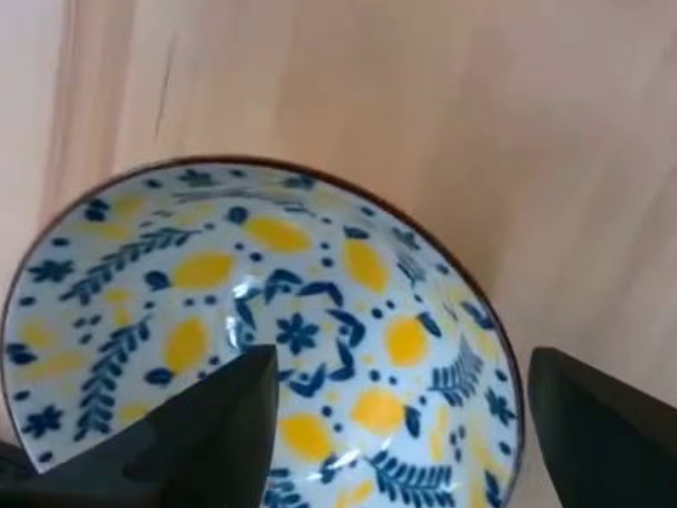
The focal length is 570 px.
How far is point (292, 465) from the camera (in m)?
0.173
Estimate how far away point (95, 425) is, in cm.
15.1
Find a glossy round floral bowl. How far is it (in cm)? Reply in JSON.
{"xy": [217, 255], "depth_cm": 15.6}
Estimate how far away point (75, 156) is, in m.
0.176
